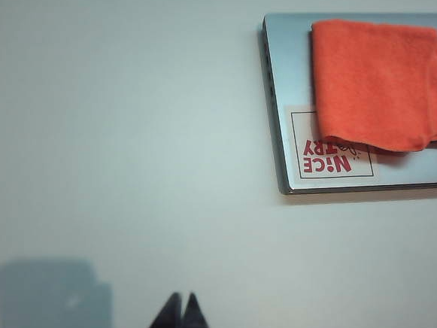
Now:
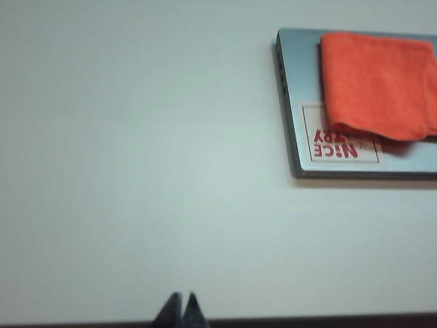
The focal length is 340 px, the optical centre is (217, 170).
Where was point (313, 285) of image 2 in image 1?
[301, 316]
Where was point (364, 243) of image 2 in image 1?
[355, 266]
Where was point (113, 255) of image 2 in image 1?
[91, 295]
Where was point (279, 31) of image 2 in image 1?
[265, 18]
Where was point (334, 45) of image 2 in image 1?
[327, 37]
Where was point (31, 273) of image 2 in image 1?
[6, 319]
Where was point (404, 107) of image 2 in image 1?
[403, 111]
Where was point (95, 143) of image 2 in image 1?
[64, 165]
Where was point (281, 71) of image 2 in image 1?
[268, 67]
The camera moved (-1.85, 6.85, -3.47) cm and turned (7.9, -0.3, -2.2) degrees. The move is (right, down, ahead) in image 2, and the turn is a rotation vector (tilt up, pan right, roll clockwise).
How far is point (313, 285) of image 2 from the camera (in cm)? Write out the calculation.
Match in image 1: (301, 316)
Lens distortion: small
Corrected for the turn = (301, 316) rotated by (-7.9, 0.3, 2.2) degrees = (302, 379)
Parallax in y = 379 − 285 = 94 px
Pixels from centre = 379 − 170 = 209 px
Depth = (focal length × move down − pixels from centre × move ahead) ÷ parallax = (340 × 6.85 − 209 × (-3.47)) ÷ 94 = (2329 − (-725.23)) ÷ 94 = 3054.23 ÷ 94 = 32.5 cm
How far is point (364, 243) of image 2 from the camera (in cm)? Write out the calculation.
Match in image 1: (355, 266)
Lens distortion: small
Corrected for the turn = (355, 266) rotated by (-7.9, 0.3, 2.2) degrees = (359, 325)
Parallax in y = 325 − 243 = 82 px
Pixels from centre = 325 − 170 = 155 px
Depth = (focal length × move down − pixels from centre × move ahead) ÷ parallax = (340 × 6.85 − 155 × (-3.47)) ÷ 82 = (2329 − (-537.85)) ÷ 82 = 2866.85 ÷ 82 = 35.0 cm
